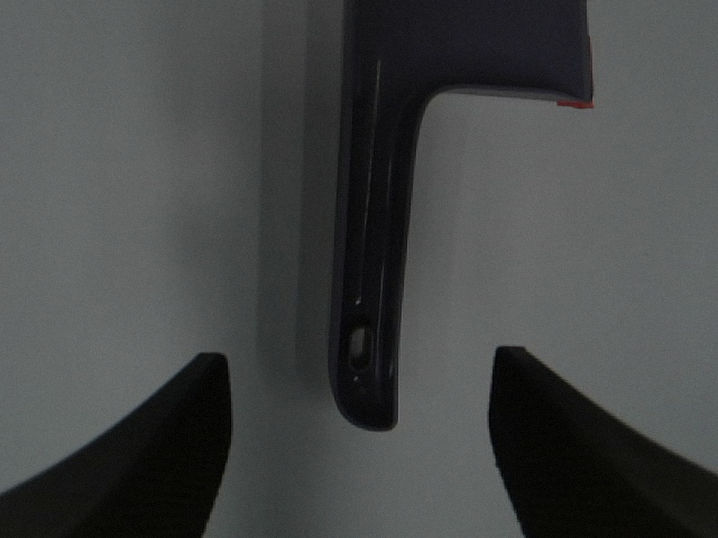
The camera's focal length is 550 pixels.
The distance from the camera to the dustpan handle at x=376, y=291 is 25.4 centimeters.
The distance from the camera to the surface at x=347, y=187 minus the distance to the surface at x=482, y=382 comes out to -3.8 centimeters.
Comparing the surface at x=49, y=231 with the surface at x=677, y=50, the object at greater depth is the surface at x=677, y=50.
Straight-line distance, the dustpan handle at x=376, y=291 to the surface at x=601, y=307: 12.8 centimeters.
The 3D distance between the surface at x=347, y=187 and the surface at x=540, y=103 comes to 10.5 centimeters.
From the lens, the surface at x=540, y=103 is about 26.8 centimeters away.
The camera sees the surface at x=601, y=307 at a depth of 29.5 centimeters.
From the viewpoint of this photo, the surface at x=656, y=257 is 30.0 centimeters away.
